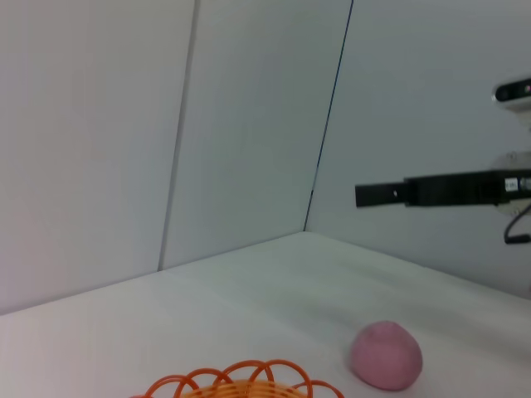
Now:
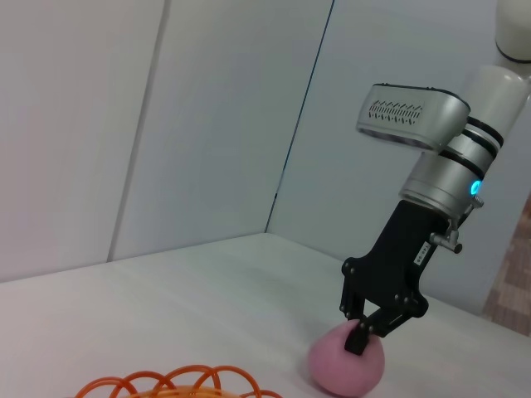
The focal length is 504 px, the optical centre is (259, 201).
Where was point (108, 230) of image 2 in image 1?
[157, 240]
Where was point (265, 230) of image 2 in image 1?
[304, 229]
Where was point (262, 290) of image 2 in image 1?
[305, 287]
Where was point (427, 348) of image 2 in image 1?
[472, 333]
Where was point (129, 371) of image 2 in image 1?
[189, 369]
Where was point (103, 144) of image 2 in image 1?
[147, 162]
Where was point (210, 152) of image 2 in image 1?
[245, 159]
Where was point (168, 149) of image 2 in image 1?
[206, 160]
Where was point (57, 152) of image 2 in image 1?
[107, 174]
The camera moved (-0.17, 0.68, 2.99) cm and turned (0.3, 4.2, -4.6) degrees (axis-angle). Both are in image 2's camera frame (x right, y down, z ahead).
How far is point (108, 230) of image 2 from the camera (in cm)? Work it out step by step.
Same point in image 1: (157, 240)
Lens distortion: small
Corrected for the turn = (157, 240) rotated by (-0.3, -4.2, 4.6) degrees = (115, 233)
Shift in x = 115 - 108 = 7 px, too small to triangulate
Estimated depth ≈ 57.6 cm
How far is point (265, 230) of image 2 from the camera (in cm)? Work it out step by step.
Same point in image 1: (304, 229)
Lens distortion: small
Corrected for the turn = (304, 229) rotated by (-0.3, -4.2, 4.6) degrees = (264, 234)
Shift in y = 234 - 230 = 4 px, too small to triangulate
Estimated depth ≈ 95.4 cm
